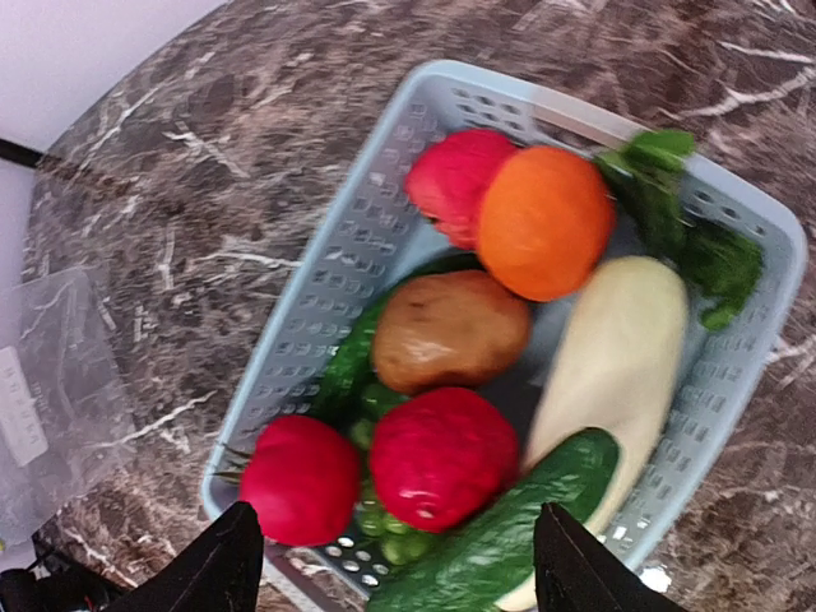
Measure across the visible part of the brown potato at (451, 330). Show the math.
Real span ≈ 8.3 cm
Endpoints: (374, 341), (529, 320)
Apparent span = sqrt((529 - 374)^2 + (341 - 320)^2) = 156 px
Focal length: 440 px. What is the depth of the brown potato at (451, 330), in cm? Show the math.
Distance = focal length * real span / apparent span = 440 * 8.3 / 156 = 23.4 cm
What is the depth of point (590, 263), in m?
0.187
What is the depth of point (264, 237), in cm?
34.1
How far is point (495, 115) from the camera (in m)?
0.213
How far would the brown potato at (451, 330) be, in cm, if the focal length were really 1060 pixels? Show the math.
Distance = focal length * real span / apparent span = 1060 * 8.3 / 156 = 56.4 cm
